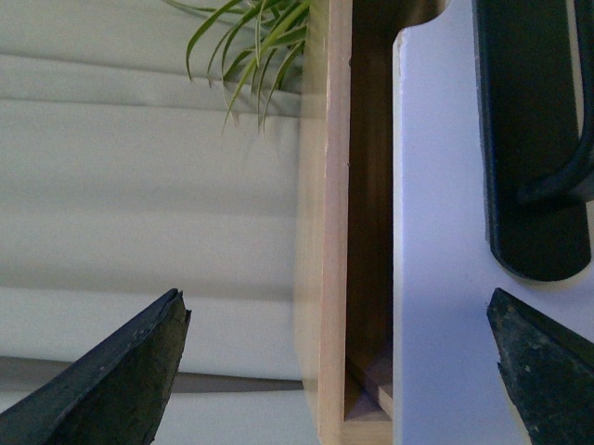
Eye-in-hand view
(1) point (131, 111) vs point (458, 260), which is further away
Use a full sentence.
Solution: Of point (131, 111) and point (458, 260), the camera is farther from point (131, 111).
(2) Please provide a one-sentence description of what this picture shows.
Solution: The picture shows a sideways close-up of pale wooden furniture with a white front panel bearing a black handle, with two dark gripper fingers at the edge of the view, and green leaves and pale grey panels beyond.
(3) How much distance separates the camera from point (36, 336)? Answer in mm. Tell me briefly.
Solution: Point (36, 336) has a depth from the camera of 408mm.
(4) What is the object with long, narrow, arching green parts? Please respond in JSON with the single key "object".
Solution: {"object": "plant"}
